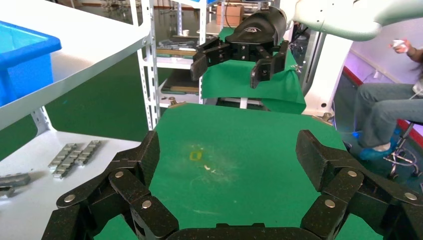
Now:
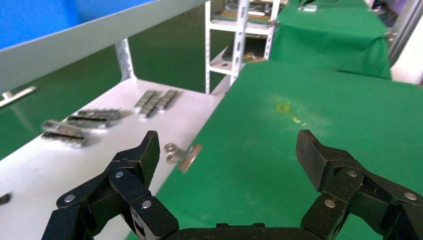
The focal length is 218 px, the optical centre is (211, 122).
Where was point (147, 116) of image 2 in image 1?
[63, 175]
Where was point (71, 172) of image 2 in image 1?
out of view
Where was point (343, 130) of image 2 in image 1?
[248, 171]
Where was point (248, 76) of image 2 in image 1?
[167, 123]
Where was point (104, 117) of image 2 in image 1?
[6, 185]
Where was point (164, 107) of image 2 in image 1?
[85, 162]
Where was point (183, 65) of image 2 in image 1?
[124, 98]
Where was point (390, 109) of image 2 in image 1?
[289, 144]
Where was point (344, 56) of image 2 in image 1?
[266, 86]
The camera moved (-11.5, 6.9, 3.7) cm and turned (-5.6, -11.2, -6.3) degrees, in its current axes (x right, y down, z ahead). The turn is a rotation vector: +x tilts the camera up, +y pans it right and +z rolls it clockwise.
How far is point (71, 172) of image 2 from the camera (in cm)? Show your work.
Same point in image 1: out of view, so can't triangulate
Depth by eye ≈ 53.0 cm
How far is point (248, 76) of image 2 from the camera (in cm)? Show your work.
Same point in image 1: (167, 123)
Lens distortion: small
With the camera's turn undone = (167, 123) rotated by (5.6, 11.2, 6.3) degrees = (211, 99)
Disparity in x = 211 − 248 = -37 px
Pixels from centre = 211 − 211 = 0 px
Depth = (focal length × move right − pixels from centre × move ahead) / disparity = (218 × (-11.5) − 0 × 3.7) / (-37) = (-2507 − 0) / (-37) = -2507 / (-37) = 67.8 cm
